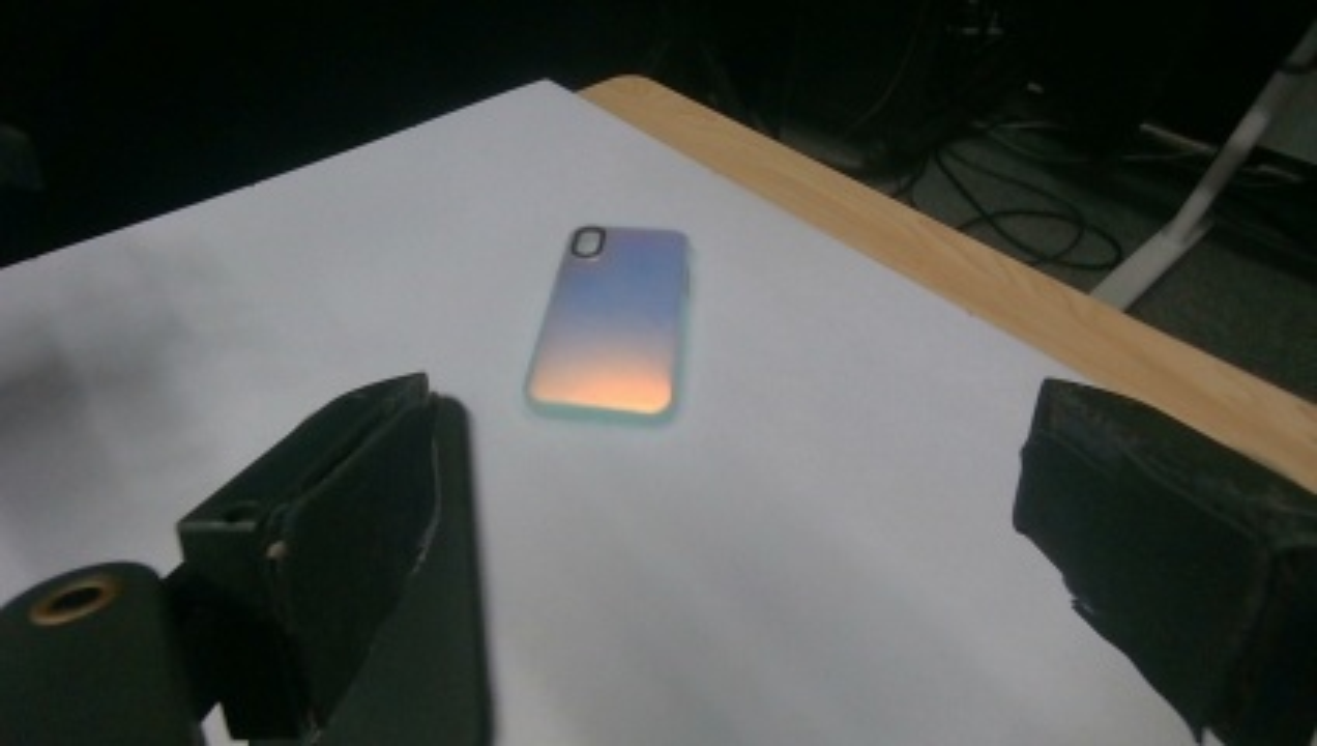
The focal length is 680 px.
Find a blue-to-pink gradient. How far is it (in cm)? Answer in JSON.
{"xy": [610, 318], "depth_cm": 36.6}
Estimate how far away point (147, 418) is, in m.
0.32
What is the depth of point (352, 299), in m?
0.38
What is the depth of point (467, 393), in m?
0.34
